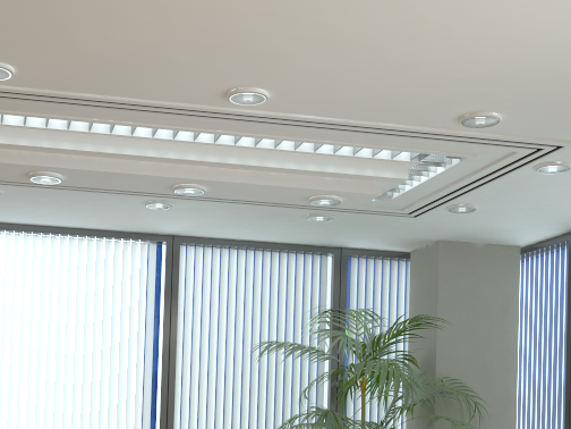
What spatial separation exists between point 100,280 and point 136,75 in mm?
4101

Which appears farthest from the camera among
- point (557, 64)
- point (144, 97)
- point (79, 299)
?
point (79, 299)

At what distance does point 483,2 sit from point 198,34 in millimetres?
1229

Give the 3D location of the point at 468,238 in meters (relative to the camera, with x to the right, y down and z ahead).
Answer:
(1.60, 0.23, 9.18)

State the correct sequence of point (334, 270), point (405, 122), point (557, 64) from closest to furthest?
point (557, 64) → point (405, 122) → point (334, 270)

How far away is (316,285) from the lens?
9.63m

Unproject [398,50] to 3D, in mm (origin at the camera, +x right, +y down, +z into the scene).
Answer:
(508, -736, 4927)

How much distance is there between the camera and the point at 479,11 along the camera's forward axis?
178 inches

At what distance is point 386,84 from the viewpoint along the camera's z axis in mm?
5369

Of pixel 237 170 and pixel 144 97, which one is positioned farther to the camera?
pixel 237 170

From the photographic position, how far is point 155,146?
632 centimetres

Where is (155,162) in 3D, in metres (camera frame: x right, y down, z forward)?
(-0.82, -0.32, 6.43)

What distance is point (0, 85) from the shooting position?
211 inches

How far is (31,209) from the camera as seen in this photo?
27.0ft

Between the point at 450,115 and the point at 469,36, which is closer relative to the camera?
the point at 469,36

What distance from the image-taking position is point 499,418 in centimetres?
907

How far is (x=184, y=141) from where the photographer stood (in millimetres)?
6336

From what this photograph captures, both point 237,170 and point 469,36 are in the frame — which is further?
point 237,170

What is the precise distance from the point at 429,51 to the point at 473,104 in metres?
0.82

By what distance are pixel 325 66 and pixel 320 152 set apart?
1498 mm

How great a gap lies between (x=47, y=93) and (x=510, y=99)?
2441 mm

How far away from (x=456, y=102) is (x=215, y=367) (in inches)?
170

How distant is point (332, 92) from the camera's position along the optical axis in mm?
5480
